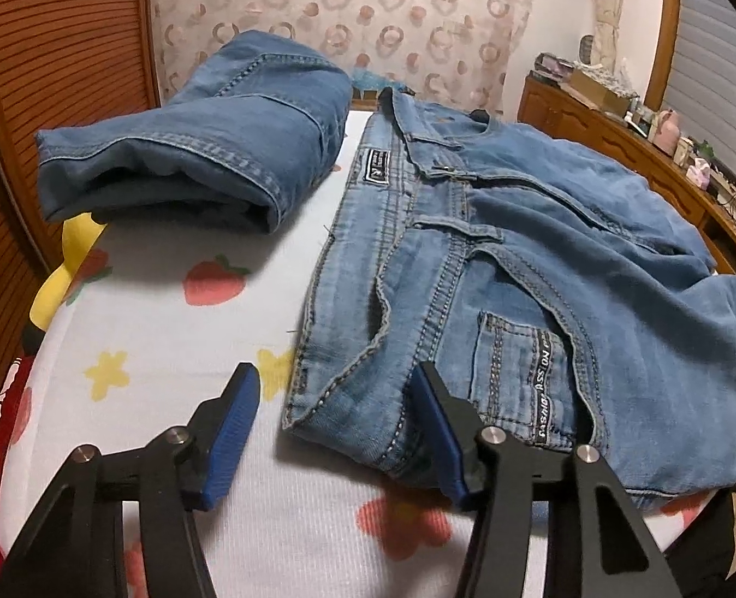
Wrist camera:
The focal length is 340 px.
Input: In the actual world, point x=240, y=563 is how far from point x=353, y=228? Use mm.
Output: 167
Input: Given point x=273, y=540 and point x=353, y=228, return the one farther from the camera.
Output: point x=353, y=228
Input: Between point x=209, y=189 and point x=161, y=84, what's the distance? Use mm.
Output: 2156
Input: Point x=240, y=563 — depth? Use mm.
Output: 75
